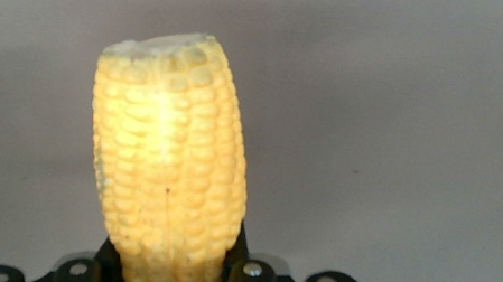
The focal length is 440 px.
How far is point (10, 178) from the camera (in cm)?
26.2
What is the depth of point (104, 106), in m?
0.12
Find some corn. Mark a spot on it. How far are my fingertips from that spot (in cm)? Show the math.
Where the fingertips would meet: pixel (183, 236), depth: about 16.4 cm
Corn: pixel (168, 143), depth: about 11.3 cm
Ahead = object depth - fingertip depth = 11.3 - 16.4 = -5.1 cm
Right of the fingertips: about -0.1 cm
Down from the fingertips: about -4.3 cm
Distance = sqrt(ahead^2 + right^2 + down^2) = sqrt((-5.1)^2 + (-0.1)^2 + (-4.3)^2) = 6.7 cm
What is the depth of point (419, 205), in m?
0.32
